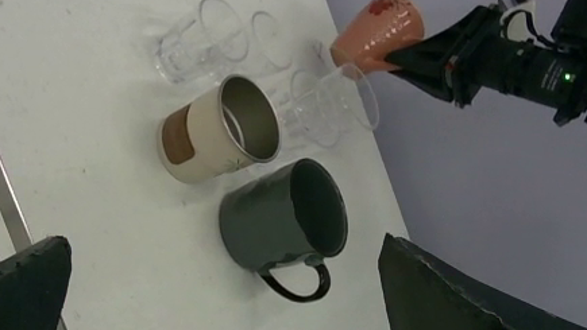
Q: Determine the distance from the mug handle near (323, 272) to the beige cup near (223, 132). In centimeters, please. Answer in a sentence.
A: A string stretched from the mug handle near (323, 272) to the beige cup near (223, 132) would measure 15.1 cm.
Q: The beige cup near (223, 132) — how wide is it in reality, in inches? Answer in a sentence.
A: The true width of the beige cup near (223, 132) is 2.6 in.
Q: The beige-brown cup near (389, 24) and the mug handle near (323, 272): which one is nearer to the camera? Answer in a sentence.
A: Between the mug handle near (323, 272) and the beige-brown cup near (389, 24), the nearer to the camera turns out to be the mug handle.
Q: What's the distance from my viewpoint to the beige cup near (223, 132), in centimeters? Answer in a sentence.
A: From the lens, the beige cup near (223, 132) is about 40.8 cm away.
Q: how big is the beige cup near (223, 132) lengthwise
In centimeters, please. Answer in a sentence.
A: Physically, the beige cup near (223, 132) is about 10.5 cm in length.
